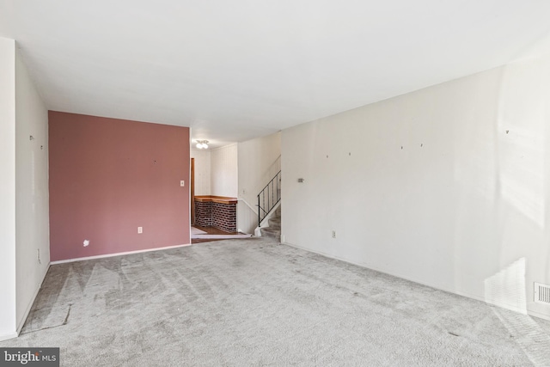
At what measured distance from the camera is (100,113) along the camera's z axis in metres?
4.63

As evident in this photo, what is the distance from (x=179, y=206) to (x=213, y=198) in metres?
2.73

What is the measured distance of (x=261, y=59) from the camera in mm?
2666

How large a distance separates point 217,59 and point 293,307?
2.47 m

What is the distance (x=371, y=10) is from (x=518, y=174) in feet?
6.99

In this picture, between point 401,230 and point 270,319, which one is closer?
point 270,319

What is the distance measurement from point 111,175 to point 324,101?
3761mm

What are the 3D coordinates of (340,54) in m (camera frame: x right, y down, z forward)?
(0.58, -1.15, 2.56)

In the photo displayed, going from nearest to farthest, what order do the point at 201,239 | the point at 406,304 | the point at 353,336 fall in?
the point at 353,336, the point at 406,304, the point at 201,239

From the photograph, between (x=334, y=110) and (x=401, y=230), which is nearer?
(x=401, y=230)

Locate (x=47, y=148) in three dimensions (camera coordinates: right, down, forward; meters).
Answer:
(-3.44, -0.53, 4.37)

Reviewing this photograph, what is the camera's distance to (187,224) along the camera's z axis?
18.8ft

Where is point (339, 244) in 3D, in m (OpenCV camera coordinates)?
(1.03, 0.98, 4.64)

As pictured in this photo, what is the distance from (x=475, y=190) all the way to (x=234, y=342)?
2791 mm

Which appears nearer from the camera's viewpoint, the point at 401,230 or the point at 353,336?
the point at 353,336

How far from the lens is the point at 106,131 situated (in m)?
4.93

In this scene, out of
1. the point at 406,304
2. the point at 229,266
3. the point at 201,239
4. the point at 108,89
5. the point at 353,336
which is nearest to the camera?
the point at 353,336

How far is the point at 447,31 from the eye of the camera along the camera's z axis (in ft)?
7.14

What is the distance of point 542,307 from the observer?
2.57 m

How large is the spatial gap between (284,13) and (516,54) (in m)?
2.18

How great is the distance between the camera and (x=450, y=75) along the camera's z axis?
3.04 metres

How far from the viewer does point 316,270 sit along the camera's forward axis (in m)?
4.05

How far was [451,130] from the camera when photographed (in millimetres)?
3209
